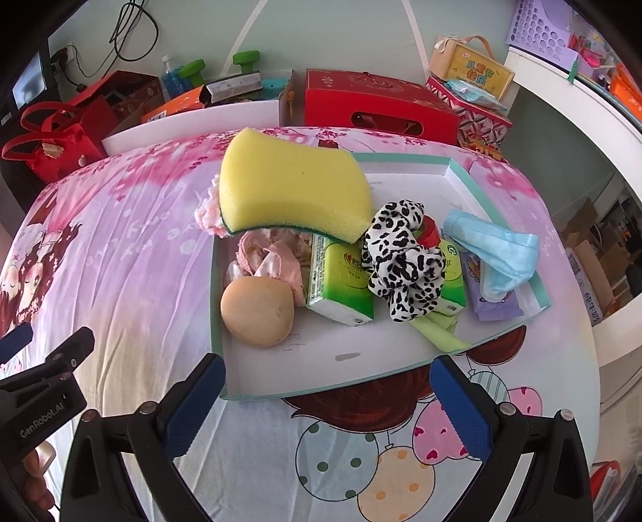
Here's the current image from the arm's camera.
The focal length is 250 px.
I want to know how far the black-and-white spotted scrunchie located at (x=401, y=261) is from the camera. Approximately 0.138 m.
Estimate the distance between the camera and the light blue face mask located at (x=502, y=249). Close to 0.151 m.
Is the fluffy pink cloth located at (x=207, y=217) in excess of 0.3 m from the lens? True or false? false
Distance from the black-and-white spotted scrunchie located at (x=401, y=261) to the fluffy pink cloth located at (x=207, y=217)? Somewhere around 0.142 m.
Camera distance of the yellow sponge located at (x=295, y=189)? It's 0.132 m away.
What's the distance to the crumpled pale pink fabric located at (x=273, y=257) from the camera position? 0.164 m or so.
